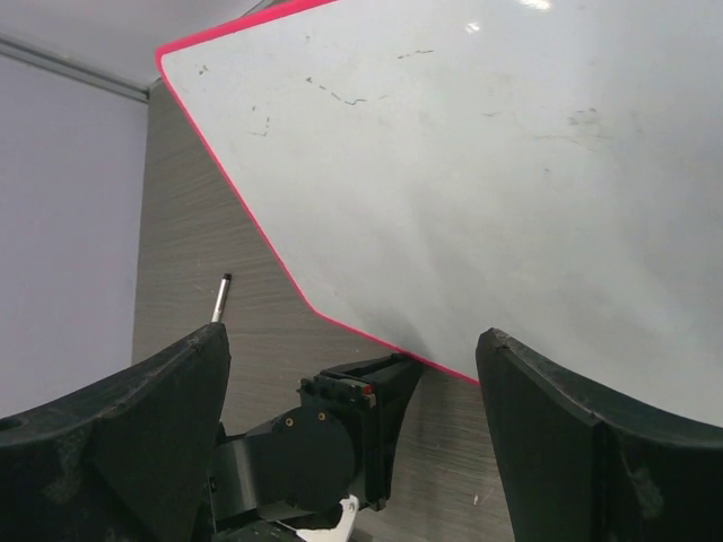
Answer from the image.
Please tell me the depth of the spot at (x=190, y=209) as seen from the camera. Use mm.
It's 817 mm away.
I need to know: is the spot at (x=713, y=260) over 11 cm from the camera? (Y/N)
Y.
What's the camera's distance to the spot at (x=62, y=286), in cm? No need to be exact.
92 cm from the camera.
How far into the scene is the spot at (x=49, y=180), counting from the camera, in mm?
I'd estimate 914 mm.
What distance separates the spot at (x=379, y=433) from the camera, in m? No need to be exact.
I'd say 0.37 m.
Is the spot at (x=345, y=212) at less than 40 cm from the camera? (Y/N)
Y.
